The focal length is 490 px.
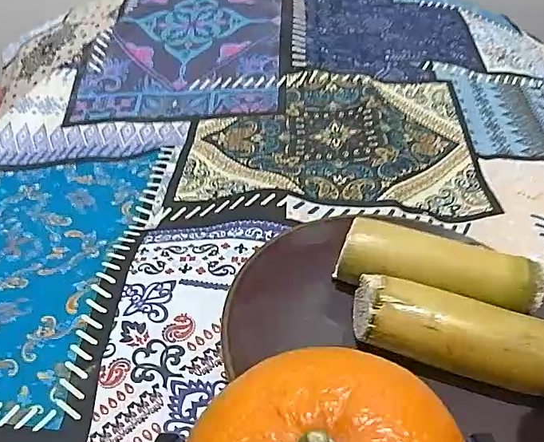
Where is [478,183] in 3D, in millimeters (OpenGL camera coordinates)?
(158, 33, -357)

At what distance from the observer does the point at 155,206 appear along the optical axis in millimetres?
329

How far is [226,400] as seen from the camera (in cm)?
9.3

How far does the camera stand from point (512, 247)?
0.296 meters

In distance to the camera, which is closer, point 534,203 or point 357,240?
point 357,240

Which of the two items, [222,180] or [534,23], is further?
[534,23]

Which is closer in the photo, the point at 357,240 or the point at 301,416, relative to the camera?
the point at 301,416

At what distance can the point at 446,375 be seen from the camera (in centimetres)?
21.1

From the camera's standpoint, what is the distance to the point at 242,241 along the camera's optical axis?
10.86 inches

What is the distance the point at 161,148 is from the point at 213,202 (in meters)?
0.097

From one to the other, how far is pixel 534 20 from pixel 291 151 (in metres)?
1.476

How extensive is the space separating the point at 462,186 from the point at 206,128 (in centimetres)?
21.4

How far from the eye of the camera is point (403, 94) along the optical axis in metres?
0.440

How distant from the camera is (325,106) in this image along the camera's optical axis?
16.60 inches

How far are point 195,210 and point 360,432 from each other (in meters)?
0.255

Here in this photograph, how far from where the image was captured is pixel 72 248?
0.293 meters

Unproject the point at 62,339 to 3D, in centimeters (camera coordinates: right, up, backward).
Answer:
(-10.6, -5.5, -22.6)
